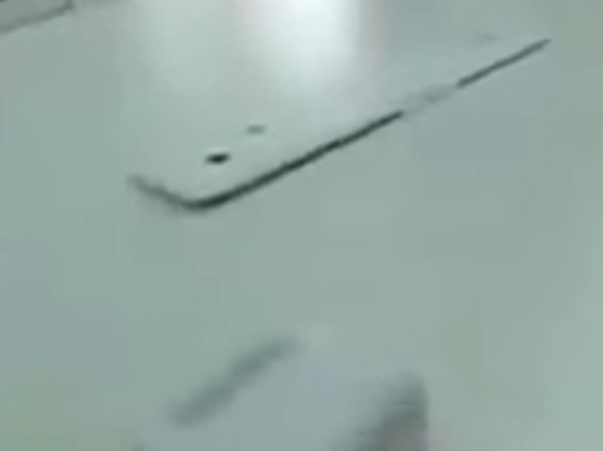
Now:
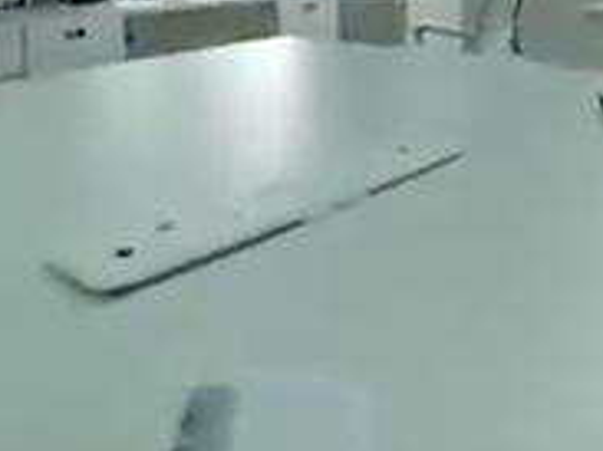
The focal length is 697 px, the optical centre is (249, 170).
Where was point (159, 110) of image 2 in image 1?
[220, 22]
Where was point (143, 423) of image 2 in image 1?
[263, 339]
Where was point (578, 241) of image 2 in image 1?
out of view
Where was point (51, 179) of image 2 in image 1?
[118, 98]
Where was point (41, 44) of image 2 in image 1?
out of view
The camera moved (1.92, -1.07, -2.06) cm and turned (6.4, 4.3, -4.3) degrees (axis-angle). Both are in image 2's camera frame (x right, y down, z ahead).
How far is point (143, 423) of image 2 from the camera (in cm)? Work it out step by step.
In image 1: (263, 339)
Lens distortion: too large to triangulate
Depth by eye ≈ 21.3 cm
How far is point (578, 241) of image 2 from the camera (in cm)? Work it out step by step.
In image 1: out of view, so can't triangulate
Depth by eye ≈ 32.1 cm
